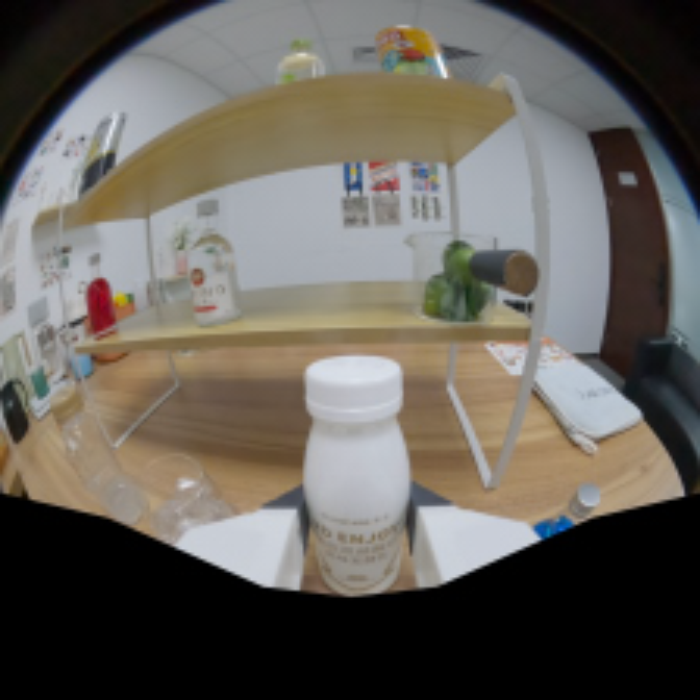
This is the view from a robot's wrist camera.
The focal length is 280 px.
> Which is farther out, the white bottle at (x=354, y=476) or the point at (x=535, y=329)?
the point at (x=535, y=329)
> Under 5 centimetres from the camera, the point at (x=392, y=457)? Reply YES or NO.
NO
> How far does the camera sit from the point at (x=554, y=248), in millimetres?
~1670 millimetres
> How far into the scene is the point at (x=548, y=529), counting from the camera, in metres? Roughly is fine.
~0.10 metres
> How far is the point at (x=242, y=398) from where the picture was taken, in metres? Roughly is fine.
~0.40 metres
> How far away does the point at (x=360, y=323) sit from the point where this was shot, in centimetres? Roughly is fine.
~17 centimetres
